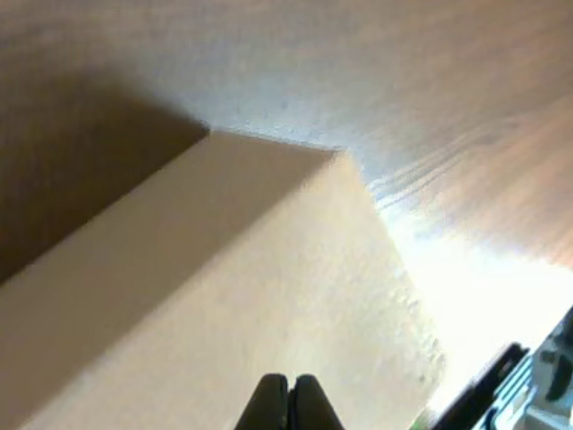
Let me check the distance from the surface at (420,274) to the surface at (125,223). (Unit: m) Digits only.
0.308
Give me the depth of the surface at (205,66). (Unit: m) Digits only.
0.271
What's the distance to the surface at (110,394) from the camera position (m)? Digits only.
0.158
Does the surface at (230,296) fall at a range of less than 0.09 m from the camera? True or false?
false
Is it the surface at (125,223) or the surface at (420,274) that's closer to the camera?
surface at (125,223)
The surface at (185,245) or the surface at (312,93): which one is farther away from the camera?
surface at (312,93)
